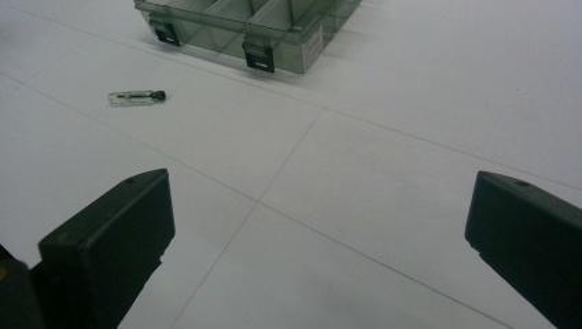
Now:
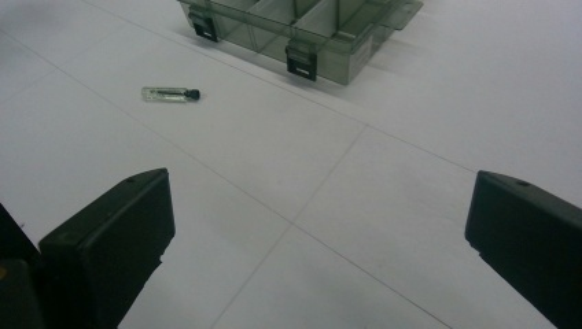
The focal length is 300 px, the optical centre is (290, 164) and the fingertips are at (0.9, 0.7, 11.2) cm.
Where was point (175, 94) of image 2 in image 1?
[141, 97]
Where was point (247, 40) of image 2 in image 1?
[208, 41]
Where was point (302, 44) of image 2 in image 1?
[257, 38]
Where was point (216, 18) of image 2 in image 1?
[176, 23]
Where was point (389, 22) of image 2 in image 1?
[335, 12]
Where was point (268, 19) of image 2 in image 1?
[224, 19]
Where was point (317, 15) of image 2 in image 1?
[271, 11]
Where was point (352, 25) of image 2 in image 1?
[305, 19]
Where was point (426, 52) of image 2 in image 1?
[375, 39]
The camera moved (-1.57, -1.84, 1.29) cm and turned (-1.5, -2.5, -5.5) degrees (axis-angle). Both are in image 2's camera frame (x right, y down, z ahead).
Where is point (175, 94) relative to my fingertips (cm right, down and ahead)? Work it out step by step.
Same point in image 1: (141, 97)
Lens distortion: small
Corrected for the turn = (141, 97) rotated by (1.5, 2.5, 5.5) degrees = (163, 77)
Disparity in y = 77 - 94 = -17 px
Pixels from centre = 77 - 164 = -87 px
Depth = (focal length * move down - pixels from centre * move ahead) / disparity = (300 * (-1.84) - (-87) * 1.29) / (-17) = (-552 - (-112.23)) / (-17) = -439.77 / (-17) = 25.9 cm
Right of the camera = (x - centre x) * depth / focal length = (175 - 290) * 25.9 / 300 = -9.9 cm
Down from the camera = (y - centre y) * depth / focal length = (94 - 164) * 25.9 / 300 = -6.0 cm
From the fingertips = (right, down, depth) - fingertips = (-9.9, -6.0, 25.9) - (0.9, 0.7, 11.2) = (-10.8, -6.7, 14.7) cm
Is that point where the fingertips would close? no
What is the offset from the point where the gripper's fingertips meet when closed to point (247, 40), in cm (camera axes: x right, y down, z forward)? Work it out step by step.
Same point in image 1: (208, 41)
Lens distortion: small
Corrected for the turn = (208, 41) rotated by (1.5, 2.5, 5.5) degrees = (234, 26)
Disparity in y = 26 - 40 = -14 px
Pixels from centre = 26 - 164 = -138 px
Depth = (focal length * move down - pixels from centre * move ahead) / disparity = (300 * (-1.84) - (-138) * 1.29) / (-14) = (-552 - (-178.02)) / (-14) = -373.98 / (-14) = 26.7 cm
Right of the camera = (x - centre x) * depth / focal length = (247 - 290) * 26.7 / 300 = -3.8 cm
Down from the camera = (y - centre y) * depth / focal length = (40 - 164) * 26.7 / 300 = -11.0 cm
From the fingertips = (right, down, depth) - fingertips = (-3.8, -11.0, 26.7) - (0.9, 0.7, 11.2) = (-4.7, -11.7, 15.5) cm
Is that point where the fingertips would close? no
